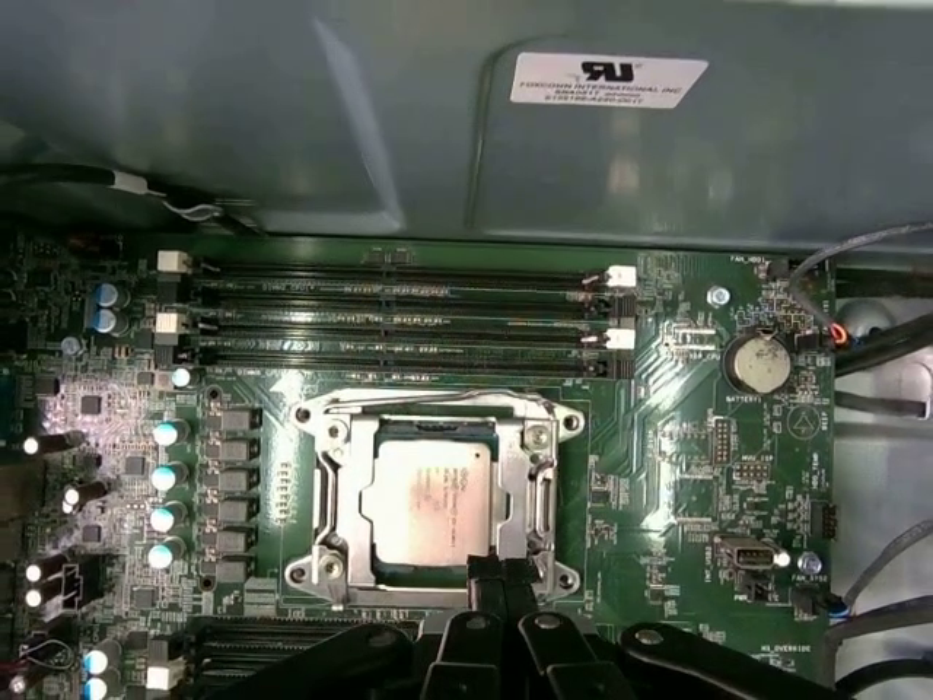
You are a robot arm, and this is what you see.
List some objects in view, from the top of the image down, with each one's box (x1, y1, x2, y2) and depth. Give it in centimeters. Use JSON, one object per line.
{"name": "black cable", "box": [789, 222, 933, 328], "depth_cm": 19.3}
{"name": "green computer motherboard", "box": [0, 235, 834, 699], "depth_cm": 20.2}
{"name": "silver cylindrical capacitor", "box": [93, 283, 130, 309], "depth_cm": 19.4}
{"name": "silver cylindrical capacitor", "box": [90, 309, 130, 337], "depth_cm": 19.4}
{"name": "black cable", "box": [835, 325, 933, 378], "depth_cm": 21.6}
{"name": "metal CPU socket bracket", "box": [284, 389, 585, 608], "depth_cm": 19.5}
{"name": "black cable", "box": [834, 391, 927, 419], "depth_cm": 22.3}
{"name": "silver cylindrical capacitor", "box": [153, 419, 191, 446], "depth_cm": 19.3}
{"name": "silver cylindrical capacitor", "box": [150, 461, 188, 491], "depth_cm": 19.3}
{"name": "silver cylindrical capacitor", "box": [63, 481, 109, 508], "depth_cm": 18.8}
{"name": "silver cylindrical capacitor", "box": [150, 502, 188, 534], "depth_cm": 19.2}
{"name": "black cable", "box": [843, 519, 933, 610], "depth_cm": 16.8}
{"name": "silver cylindrical capacitor", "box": [147, 537, 187, 570], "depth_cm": 19.2}
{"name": "silver cylindrical capacitor", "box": [25, 553, 69, 583], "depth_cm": 19.2}
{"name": "silver cylindrical capacitor", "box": [23, 578, 64, 608], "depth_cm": 18.9}
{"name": "black cable", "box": [816, 595, 933, 685], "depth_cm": 16.7}
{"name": "silver cylindrical capacitor", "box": [82, 639, 122, 675], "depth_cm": 19.2}

